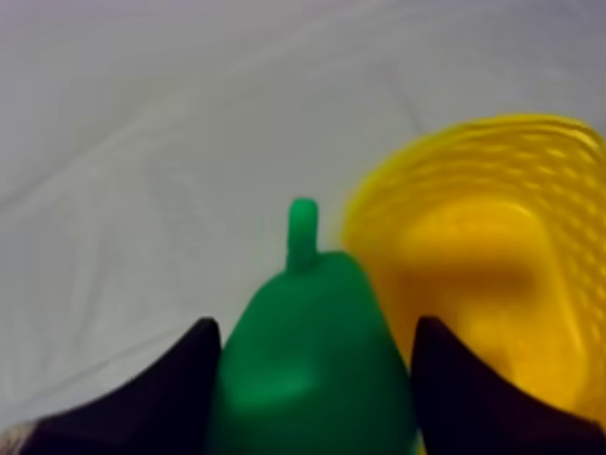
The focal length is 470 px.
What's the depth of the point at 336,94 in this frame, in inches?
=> 16.5 in
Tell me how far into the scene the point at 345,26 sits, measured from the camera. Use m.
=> 0.443 m
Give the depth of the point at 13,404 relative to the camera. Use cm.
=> 37.8 cm
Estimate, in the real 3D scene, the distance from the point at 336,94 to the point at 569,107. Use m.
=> 0.217 m
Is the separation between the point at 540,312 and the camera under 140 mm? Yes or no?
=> No
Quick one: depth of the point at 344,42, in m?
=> 0.438 m
